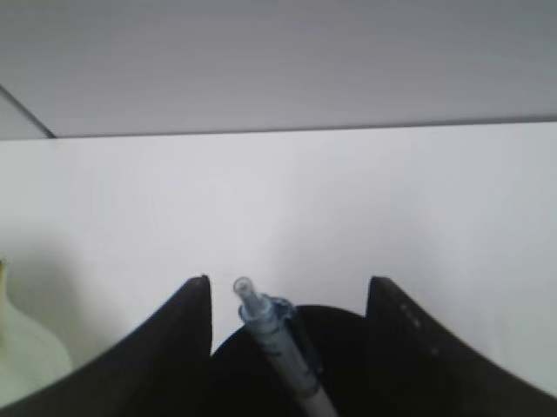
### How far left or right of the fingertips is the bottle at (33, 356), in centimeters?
left 11.5cm

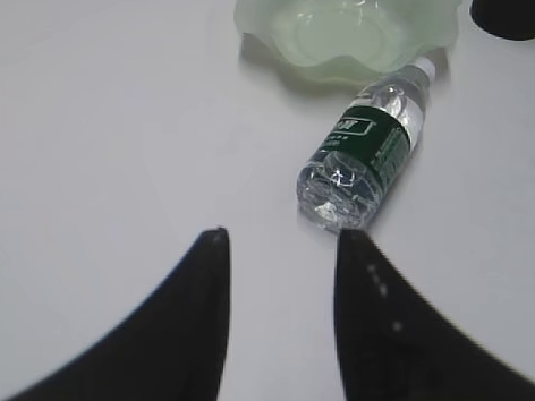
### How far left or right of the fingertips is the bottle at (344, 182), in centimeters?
right 4.6cm

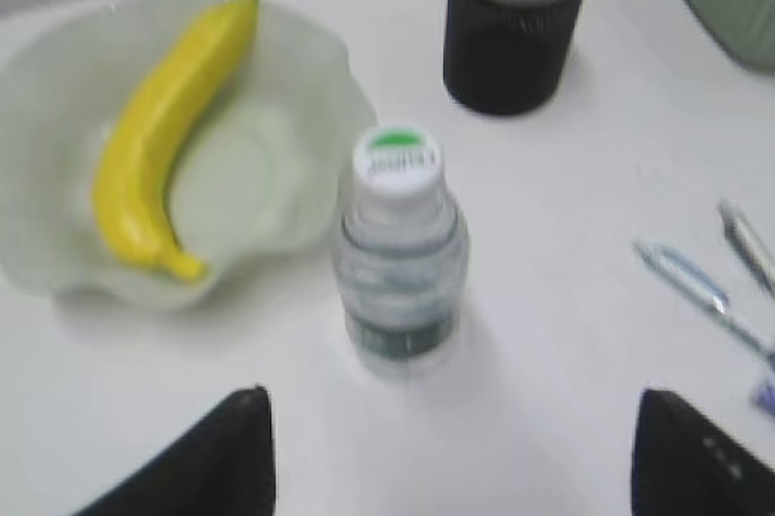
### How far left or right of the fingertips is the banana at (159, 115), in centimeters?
left 15.9cm

